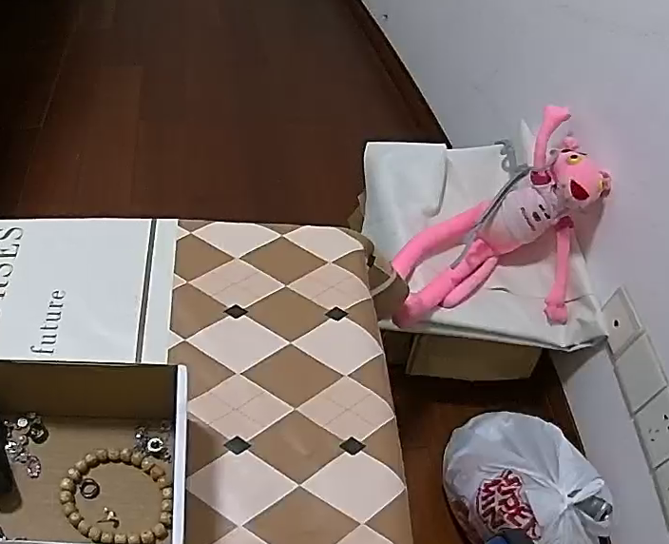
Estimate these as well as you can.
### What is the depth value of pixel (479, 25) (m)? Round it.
The camera is 1.20 m from pixel (479, 25).

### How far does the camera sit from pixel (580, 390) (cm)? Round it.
Approximately 91 cm.

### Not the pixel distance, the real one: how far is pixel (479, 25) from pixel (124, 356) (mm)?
Somewhere around 1102 mm.

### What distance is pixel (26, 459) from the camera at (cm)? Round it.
Estimated at 35 cm.

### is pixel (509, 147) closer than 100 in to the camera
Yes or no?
yes

